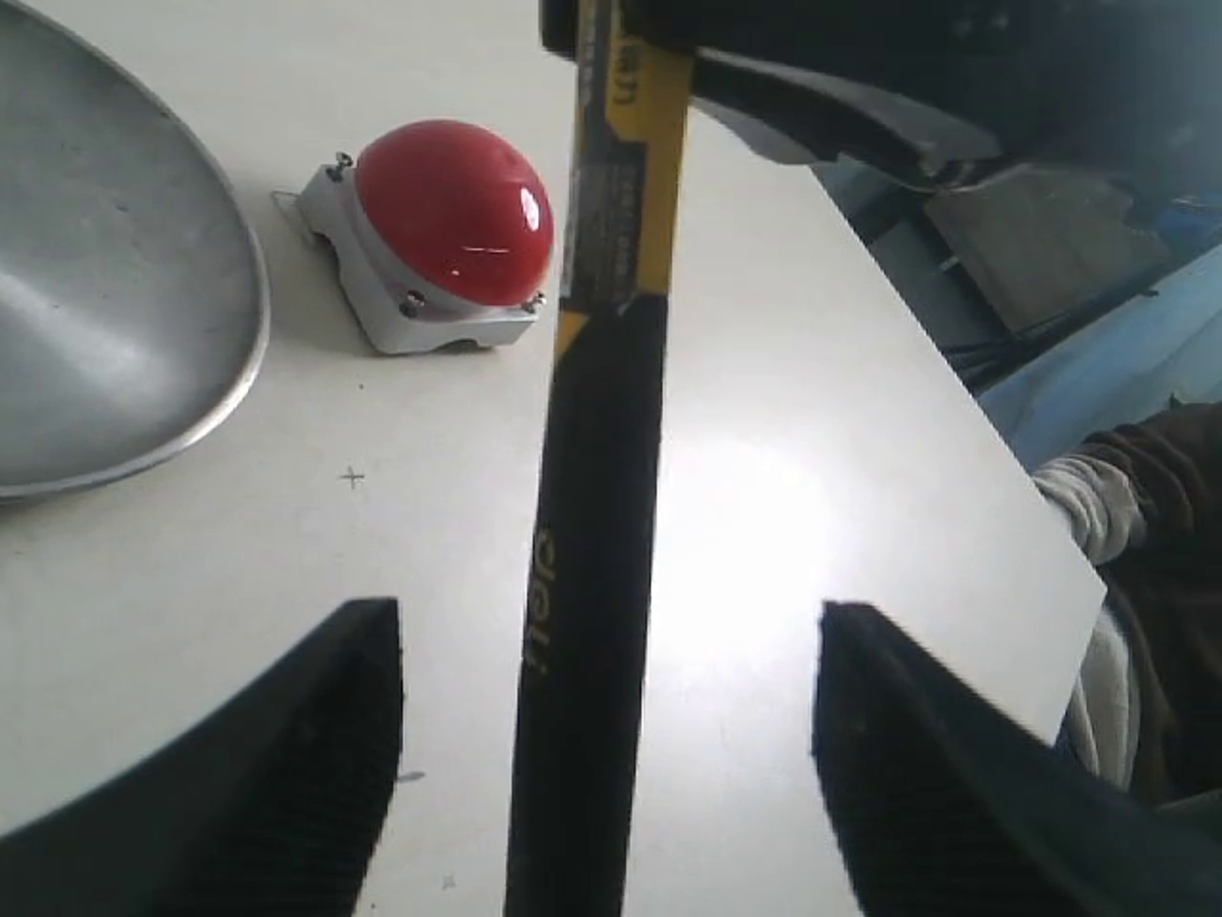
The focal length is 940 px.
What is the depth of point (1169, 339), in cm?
193.8
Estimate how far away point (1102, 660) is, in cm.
109.8
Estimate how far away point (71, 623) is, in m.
0.251
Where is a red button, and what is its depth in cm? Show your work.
Location: (455, 201)
Edges: (389, 134), (539, 284)
Apparent size = sqrt((539 - 389)**2 + (284 - 134)**2) = 212 px
Physical size ~ 8.4 cm
Distance from the camera = focal length * physical size / apparent size = 940 * 8.4 / 212 = 37.2 cm
